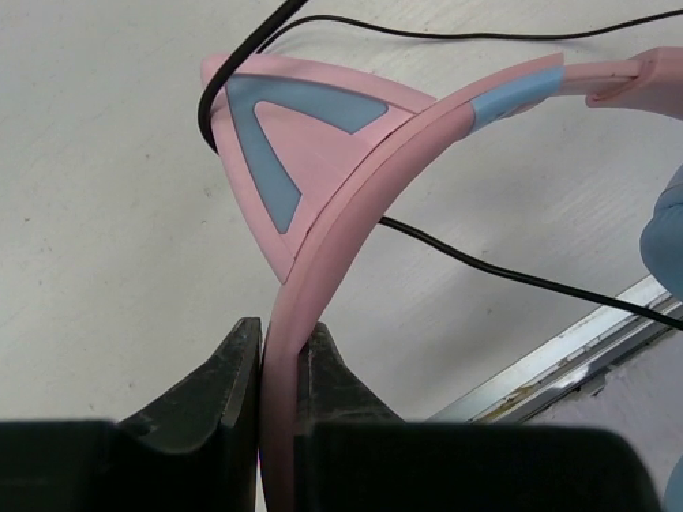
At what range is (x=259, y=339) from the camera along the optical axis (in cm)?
12.4

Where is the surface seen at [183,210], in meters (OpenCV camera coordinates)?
(-0.102, -0.029, 0.339)

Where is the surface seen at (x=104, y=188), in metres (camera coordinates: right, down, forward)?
(-0.154, -0.044, 0.339)

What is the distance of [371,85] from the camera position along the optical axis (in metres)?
0.122

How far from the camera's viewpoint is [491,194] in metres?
0.331

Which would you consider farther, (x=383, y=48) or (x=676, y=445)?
(x=676, y=445)

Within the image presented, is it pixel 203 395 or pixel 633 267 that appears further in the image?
pixel 633 267

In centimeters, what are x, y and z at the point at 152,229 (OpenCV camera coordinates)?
(-12.3, -1.7, 34.1)

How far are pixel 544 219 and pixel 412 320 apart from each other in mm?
100

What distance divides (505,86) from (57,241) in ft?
1.041

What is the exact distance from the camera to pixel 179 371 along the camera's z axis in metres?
0.352

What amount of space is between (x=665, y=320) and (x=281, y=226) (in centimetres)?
30.6

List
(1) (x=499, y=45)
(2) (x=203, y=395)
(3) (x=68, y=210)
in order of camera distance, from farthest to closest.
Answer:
(3) (x=68, y=210) → (1) (x=499, y=45) → (2) (x=203, y=395)

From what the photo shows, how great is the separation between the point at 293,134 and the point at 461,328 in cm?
24.8

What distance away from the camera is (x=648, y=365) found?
340 mm

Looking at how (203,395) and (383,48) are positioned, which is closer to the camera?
(203,395)

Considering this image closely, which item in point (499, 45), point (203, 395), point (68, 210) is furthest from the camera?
point (68, 210)

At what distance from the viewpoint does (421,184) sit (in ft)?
1.089

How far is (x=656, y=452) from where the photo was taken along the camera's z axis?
1.135ft

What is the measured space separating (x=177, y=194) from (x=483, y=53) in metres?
0.204

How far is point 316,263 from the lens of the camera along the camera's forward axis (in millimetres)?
119

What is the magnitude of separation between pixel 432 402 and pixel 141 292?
0.672 feet

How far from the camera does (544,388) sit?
13.58 inches
